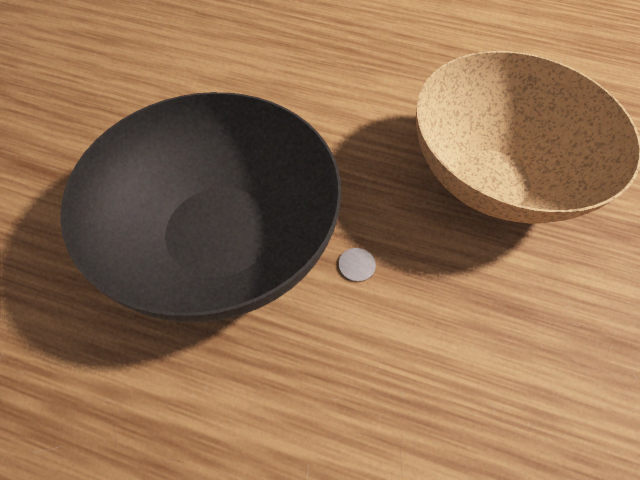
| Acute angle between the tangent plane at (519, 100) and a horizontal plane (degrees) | 54° |
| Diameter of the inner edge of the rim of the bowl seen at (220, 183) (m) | 0.163 meters |
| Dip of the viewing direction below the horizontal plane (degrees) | 59° |
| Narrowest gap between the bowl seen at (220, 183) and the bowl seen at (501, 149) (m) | 0.059 meters |
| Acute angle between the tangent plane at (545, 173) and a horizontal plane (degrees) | 39° |
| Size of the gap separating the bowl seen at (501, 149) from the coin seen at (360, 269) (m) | 0.068 meters |
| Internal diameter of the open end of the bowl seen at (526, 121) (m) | 0.144 meters |
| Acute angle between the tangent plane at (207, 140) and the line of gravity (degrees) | 48° |
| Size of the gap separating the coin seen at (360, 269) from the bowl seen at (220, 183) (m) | 0.027 meters |
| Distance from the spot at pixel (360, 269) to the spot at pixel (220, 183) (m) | 0.124 meters |
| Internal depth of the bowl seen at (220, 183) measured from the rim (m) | 0.051 meters |
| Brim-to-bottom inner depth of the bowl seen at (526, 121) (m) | 0.060 meters |
